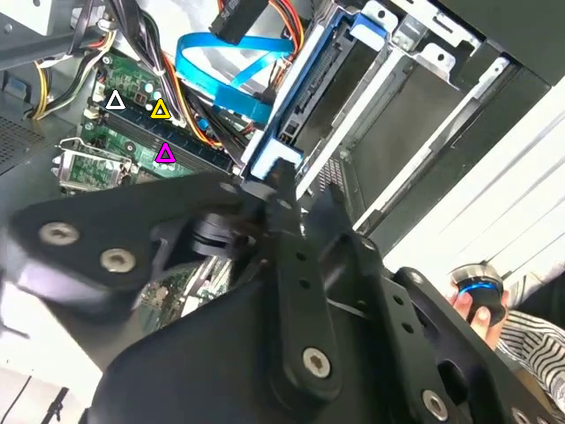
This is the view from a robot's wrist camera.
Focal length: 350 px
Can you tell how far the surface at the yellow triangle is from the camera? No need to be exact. 33 cm.
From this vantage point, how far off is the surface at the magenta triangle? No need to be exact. 35 cm.
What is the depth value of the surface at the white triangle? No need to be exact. 32 cm.
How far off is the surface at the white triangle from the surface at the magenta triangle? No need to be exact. 7 cm.
